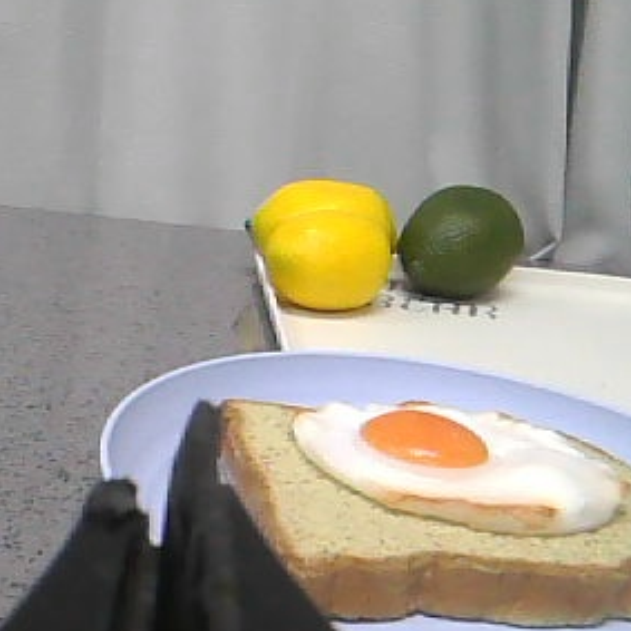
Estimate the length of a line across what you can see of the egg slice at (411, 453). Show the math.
Physical size ≈ 10.3 cm
Endpoints: (294, 429), (623, 498)
Size in the image = √((623 - 294)² + (498 - 429)²) = 336 px
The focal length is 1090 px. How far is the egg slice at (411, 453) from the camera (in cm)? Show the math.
Distance from the camera = focal length × physical size / size in the image = 1090 × 10.3 / 336 = 33.4 cm
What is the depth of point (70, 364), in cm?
49.3
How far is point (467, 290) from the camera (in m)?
0.642
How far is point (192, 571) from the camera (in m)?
0.095
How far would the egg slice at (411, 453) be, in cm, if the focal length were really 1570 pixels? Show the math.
Distance from the camera = focal length × physical size / size in the image = 1570 × 10.3 / 336 = 48.1 cm
